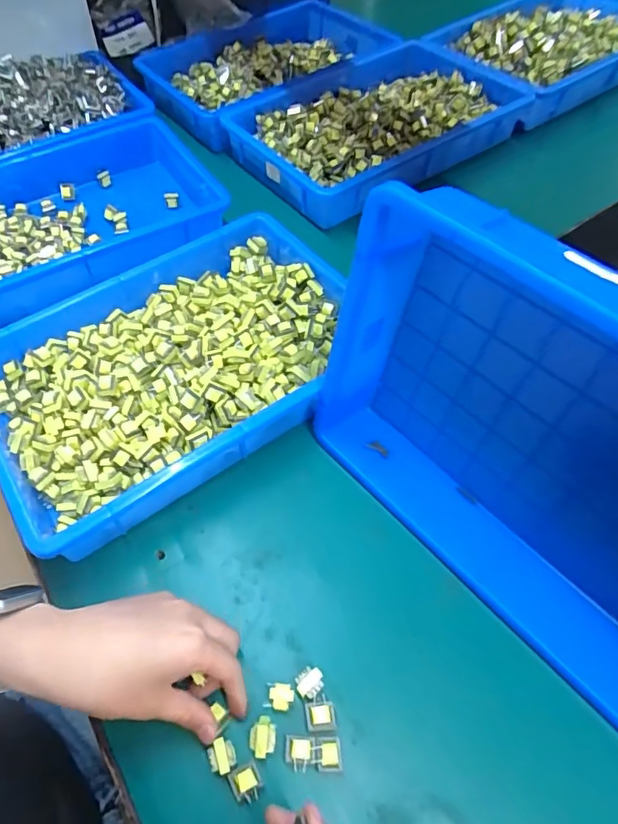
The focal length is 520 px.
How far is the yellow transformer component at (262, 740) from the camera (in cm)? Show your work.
Endpoints: (262, 715), (262, 760)
Real size ≈ 3.0 cm
Size in the image = 760 - 715 = 45 px
Depth = focal length · real size / size in the image = 520 · 3.0 / 45 = 34.7 cm
